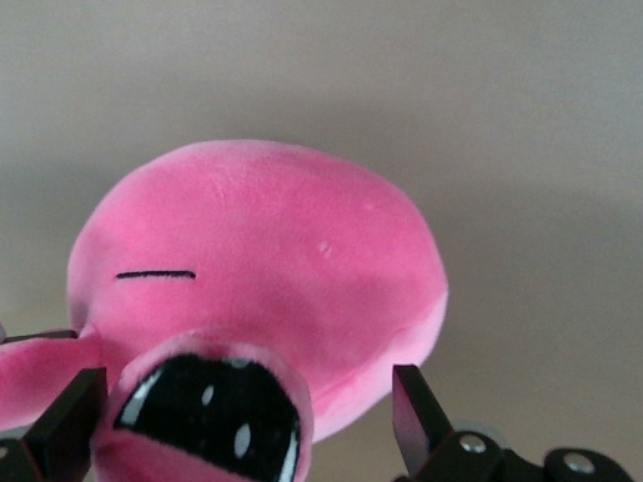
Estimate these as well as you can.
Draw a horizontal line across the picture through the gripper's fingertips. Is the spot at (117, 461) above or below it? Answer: below
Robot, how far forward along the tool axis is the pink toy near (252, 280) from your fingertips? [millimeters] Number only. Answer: 12
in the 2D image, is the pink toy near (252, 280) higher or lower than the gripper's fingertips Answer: higher
